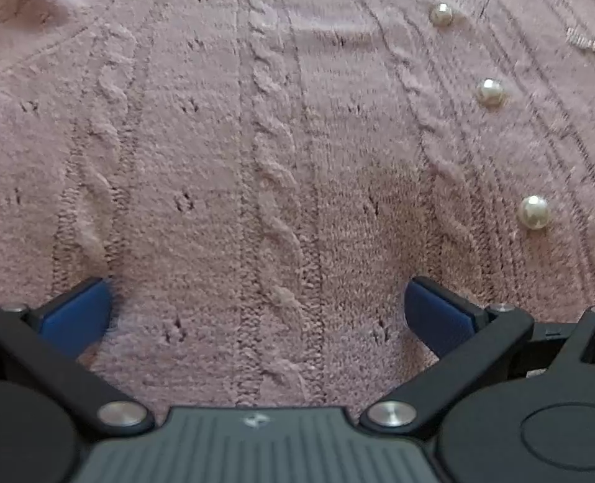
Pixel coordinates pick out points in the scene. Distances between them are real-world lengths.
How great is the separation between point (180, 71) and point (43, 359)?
169 millimetres

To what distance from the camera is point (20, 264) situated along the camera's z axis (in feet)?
0.488

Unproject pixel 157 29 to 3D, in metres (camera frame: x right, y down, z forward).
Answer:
(-0.075, -0.114, 0.223)

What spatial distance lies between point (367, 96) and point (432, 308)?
116 millimetres

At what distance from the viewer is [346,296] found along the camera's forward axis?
0.517 ft

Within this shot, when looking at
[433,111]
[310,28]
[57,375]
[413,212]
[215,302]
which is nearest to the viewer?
[57,375]

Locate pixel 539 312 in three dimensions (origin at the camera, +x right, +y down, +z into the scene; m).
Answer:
(0.090, 0.029, 0.155)

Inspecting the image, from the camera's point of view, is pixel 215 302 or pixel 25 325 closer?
pixel 25 325

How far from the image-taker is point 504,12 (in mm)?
248

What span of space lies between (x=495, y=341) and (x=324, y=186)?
10.5 cm

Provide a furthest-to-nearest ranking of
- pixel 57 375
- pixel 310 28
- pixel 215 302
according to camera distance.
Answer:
pixel 310 28 > pixel 215 302 > pixel 57 375

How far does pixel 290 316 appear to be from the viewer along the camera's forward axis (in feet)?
0.501

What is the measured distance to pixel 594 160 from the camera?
0.619 ft

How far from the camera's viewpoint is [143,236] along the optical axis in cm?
16.0

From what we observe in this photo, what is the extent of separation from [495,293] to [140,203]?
0.136m

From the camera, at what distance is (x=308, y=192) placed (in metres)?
0.175

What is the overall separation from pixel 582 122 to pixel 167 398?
0.743 ft

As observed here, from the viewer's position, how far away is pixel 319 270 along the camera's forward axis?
0.528 feet

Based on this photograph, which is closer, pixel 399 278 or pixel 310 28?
pixel 399 278

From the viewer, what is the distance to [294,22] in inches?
9.11

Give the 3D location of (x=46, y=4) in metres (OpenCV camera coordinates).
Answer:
(-0.148, -0.137, 0.217)

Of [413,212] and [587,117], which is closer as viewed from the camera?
[413,212]
